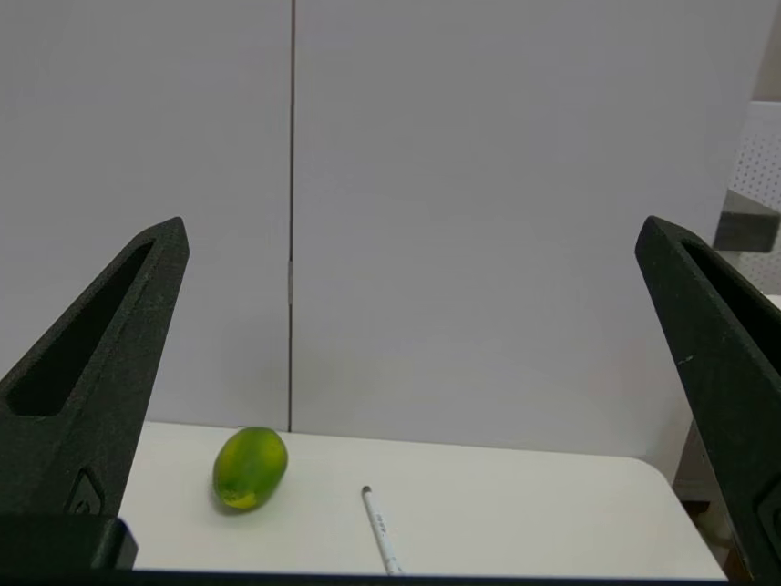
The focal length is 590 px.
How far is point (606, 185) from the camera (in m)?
0.534
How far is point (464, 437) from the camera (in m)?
0.653
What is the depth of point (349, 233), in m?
0.566
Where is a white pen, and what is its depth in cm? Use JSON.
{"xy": [381, 531], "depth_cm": 53.4}
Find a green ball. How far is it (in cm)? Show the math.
Location: (250, 467)
Edge pixels: (220, 452), (277, 486)
Size in pixels = √((277 - 220)² + (486 - 452)²) = 66 px
Actual size ≈ 6.1 cm
Distance from the camera = focal length × actual size / size in pixels = 590 × 6.1 / 66 = 54.5 cm
